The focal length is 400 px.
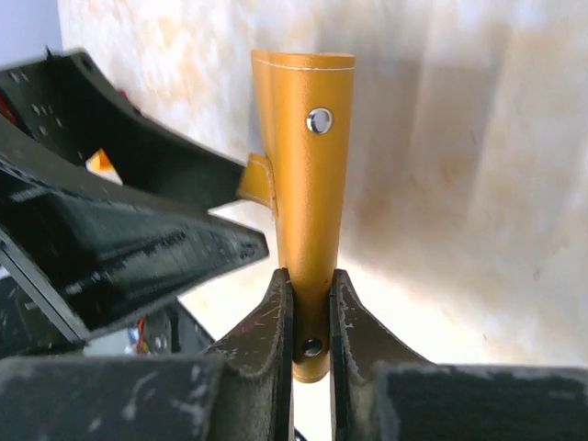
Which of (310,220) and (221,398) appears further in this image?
(310,220)

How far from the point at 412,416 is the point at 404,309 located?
6.52 inches

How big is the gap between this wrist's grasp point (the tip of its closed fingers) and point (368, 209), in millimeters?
59

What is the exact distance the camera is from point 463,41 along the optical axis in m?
0.143

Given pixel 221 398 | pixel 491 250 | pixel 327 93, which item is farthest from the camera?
pixel 491 250

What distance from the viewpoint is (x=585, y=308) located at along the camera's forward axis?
12.6 cm

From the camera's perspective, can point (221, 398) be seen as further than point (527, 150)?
No

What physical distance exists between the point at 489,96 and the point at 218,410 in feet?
0.478

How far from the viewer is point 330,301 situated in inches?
4.63

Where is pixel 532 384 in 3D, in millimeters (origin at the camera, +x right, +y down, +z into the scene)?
(19, 13, 31)

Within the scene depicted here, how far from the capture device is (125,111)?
0.694 ft

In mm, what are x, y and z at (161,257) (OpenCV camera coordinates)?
(-54, 15, 168)

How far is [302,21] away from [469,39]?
0.095m

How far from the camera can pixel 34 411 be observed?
3.2 cm

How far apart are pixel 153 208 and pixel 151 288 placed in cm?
3.9

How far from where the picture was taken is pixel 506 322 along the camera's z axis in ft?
0.487

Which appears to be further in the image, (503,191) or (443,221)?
(443,221)

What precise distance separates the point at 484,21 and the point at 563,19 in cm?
2.6

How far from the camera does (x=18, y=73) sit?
18.0 centimetres

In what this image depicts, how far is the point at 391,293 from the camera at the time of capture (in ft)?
0.627

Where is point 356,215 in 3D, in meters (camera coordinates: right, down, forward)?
(0.032, -0.003, 0.200)

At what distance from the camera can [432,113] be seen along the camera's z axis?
158 mm

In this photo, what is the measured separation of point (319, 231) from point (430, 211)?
75 millimetres

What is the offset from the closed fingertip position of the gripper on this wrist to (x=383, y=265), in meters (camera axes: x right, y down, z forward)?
(0.035, 0.000, 0.044)

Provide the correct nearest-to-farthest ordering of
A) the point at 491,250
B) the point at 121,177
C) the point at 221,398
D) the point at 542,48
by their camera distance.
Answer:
the point at 221,398, the point at 542,48, the point at 491,250, the point at 121,177

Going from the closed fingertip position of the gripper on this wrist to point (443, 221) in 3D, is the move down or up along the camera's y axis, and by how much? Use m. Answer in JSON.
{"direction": "up", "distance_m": 0.021}

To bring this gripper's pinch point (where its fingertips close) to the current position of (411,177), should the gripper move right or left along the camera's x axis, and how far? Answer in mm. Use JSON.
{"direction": "right", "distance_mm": 43}
